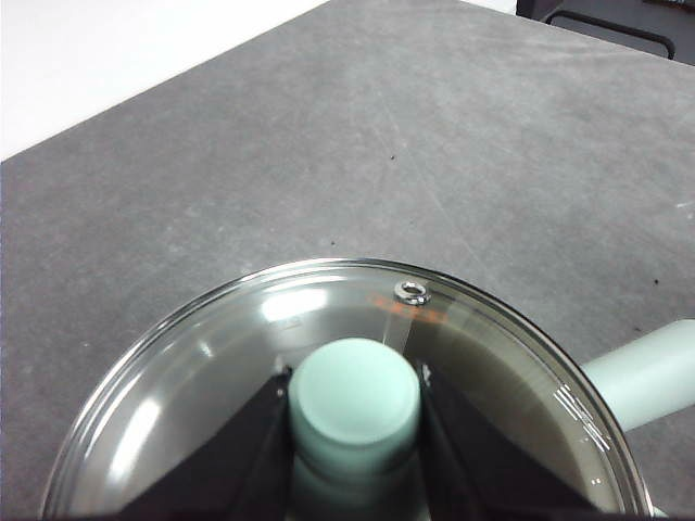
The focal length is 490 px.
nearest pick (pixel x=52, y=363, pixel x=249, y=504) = Pixel x=249, y=504
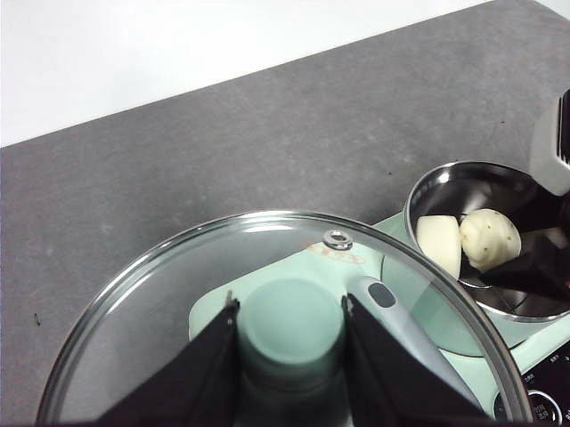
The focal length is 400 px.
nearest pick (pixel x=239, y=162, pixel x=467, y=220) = Pixel x=467, y=220
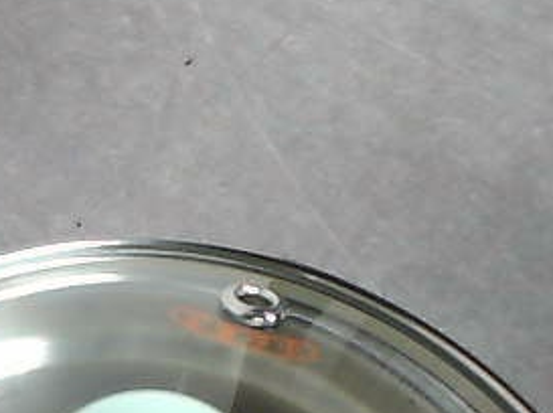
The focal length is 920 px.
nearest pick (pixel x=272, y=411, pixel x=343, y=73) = Pixel x=272, y=411
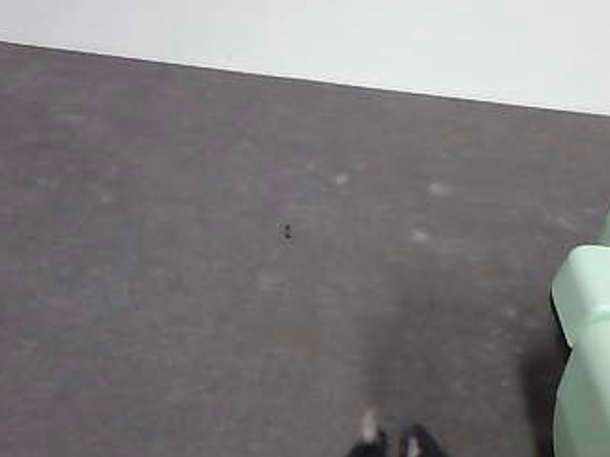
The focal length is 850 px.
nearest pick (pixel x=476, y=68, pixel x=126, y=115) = Pixel x=126, y=115
